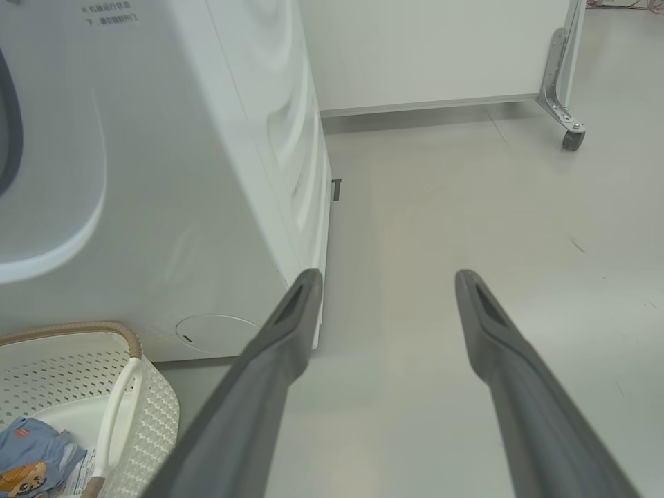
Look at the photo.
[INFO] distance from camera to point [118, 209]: 0.288 meters
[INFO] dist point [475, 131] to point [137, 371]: 0.887 meters
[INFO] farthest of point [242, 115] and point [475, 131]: point [475, 131]
